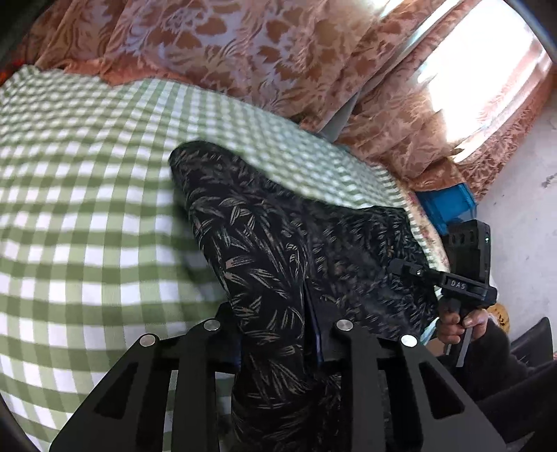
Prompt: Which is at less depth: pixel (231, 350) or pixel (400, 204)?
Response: It looks like pixel (231, 350) is nearer.

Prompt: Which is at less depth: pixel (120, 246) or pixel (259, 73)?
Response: It looks like pixel (120, 246) is nearer.

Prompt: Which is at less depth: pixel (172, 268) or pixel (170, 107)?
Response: It looks like pixel (172, 268) is nearer.

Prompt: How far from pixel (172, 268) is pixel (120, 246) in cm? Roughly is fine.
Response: Estimated: 4 cm.

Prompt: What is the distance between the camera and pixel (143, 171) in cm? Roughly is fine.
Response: Looks like 16 cm.

